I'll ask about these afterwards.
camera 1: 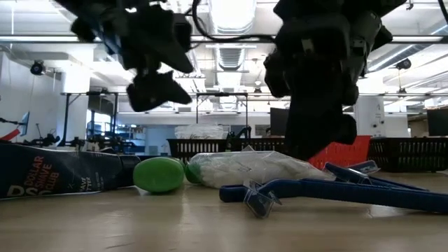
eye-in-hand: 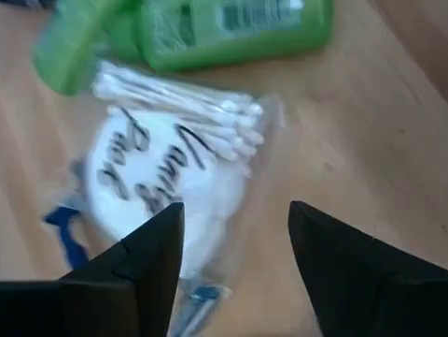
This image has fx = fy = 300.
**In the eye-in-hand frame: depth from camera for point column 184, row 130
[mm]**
approximately 132 mm

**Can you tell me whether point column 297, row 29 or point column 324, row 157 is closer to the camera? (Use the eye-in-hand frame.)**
point column 297, row 29

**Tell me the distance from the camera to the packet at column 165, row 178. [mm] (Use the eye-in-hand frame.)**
approximately 134 mm

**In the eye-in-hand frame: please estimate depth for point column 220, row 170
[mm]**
approximately 130 mm

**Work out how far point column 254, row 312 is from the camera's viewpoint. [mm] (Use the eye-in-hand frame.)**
approximately 140 mm

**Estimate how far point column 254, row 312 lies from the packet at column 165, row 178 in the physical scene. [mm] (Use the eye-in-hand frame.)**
approximately 74 mm

